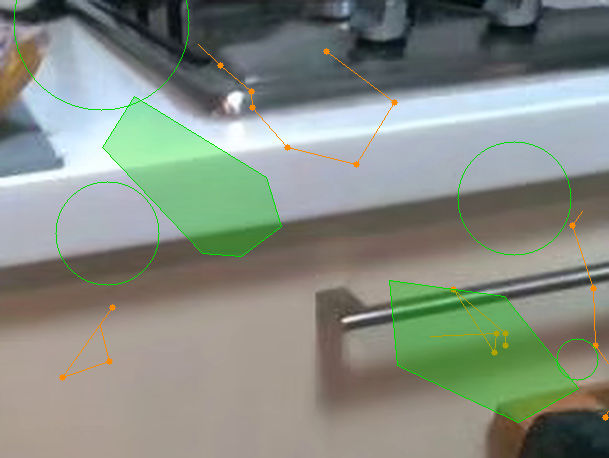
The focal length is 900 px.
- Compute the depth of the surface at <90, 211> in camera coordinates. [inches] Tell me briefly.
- I'd estimate 14.2 inches.
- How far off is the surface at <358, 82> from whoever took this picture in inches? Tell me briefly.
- Maybe 17.9 inches.
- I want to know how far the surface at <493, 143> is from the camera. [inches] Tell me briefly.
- 16.6 inches from the camera.
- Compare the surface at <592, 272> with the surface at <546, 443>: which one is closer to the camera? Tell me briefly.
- Should be the surface at <546, 443>.
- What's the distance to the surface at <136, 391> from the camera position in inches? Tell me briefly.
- Roughly 16.3 inches.
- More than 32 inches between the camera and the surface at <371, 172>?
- no
